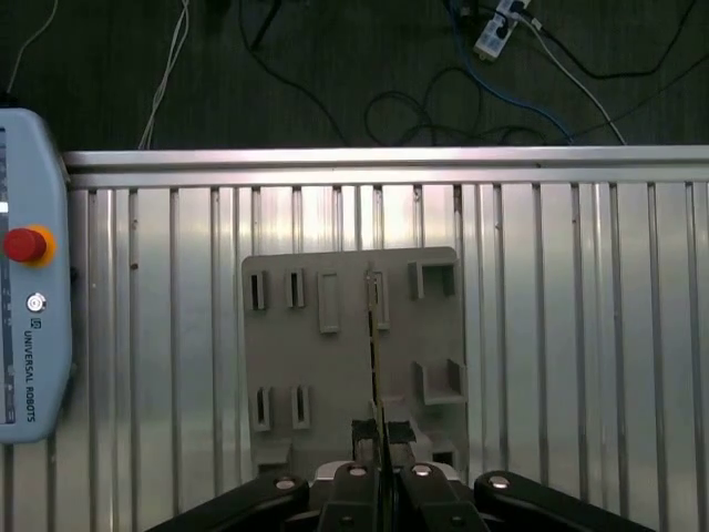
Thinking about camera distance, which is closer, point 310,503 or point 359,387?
point 310,503

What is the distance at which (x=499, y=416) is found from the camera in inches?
16.89

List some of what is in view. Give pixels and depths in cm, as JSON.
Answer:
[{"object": "grey fixture plate", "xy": [345, 378], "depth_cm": 41.8}, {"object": "teach pendant", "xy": [32, 321], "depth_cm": 38.0}]

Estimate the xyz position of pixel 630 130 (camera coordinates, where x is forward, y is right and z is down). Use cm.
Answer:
(133.2, 85.4, -43.7)

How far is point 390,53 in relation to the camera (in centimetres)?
130.1

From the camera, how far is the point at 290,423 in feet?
1.361

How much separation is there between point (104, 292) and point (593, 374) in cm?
48.6

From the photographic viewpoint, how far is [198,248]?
426 mm

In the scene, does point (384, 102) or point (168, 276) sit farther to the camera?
point (384, 102)

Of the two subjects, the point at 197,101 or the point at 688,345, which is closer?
the point at 688,345

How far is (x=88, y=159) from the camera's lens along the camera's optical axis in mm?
423

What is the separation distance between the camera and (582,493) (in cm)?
43.1

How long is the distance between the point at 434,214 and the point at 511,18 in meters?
1.143

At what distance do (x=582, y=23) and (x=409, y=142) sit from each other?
65.6 centimetres

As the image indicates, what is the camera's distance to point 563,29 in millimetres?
1326

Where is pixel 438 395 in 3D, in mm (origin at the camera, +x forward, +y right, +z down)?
(393, 77, 110)

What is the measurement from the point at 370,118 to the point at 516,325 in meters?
1.007

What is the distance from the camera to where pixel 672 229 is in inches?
17.32
